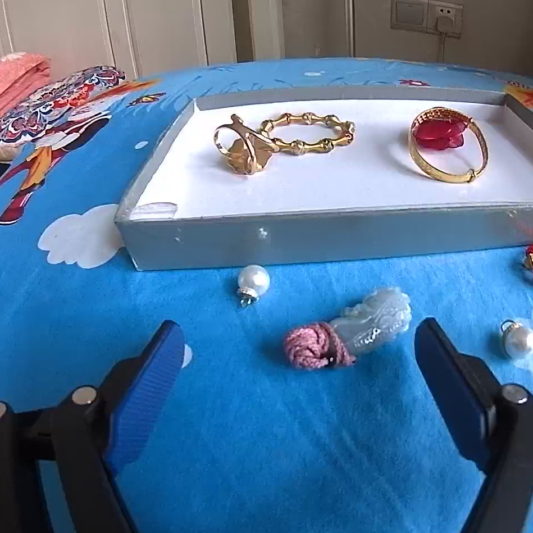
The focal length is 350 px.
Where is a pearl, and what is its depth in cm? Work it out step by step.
Pixel: (252, 277)
Opposite edges: (248, 266), (257, 299)
Size in pixels = sqrt((257 - 248)^2 + (299 - 266)^2) = 34 px
Actual size: about 1.5 cm
Distance from the camera = focal length * actual size / size in pixels = 350 * 1.5 / 34 = 15.4 cm
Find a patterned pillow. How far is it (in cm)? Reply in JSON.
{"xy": [24, 122], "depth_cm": 50.5}
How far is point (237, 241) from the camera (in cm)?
15.0
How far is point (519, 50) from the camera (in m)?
0.644
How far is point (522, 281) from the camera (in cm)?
14.5
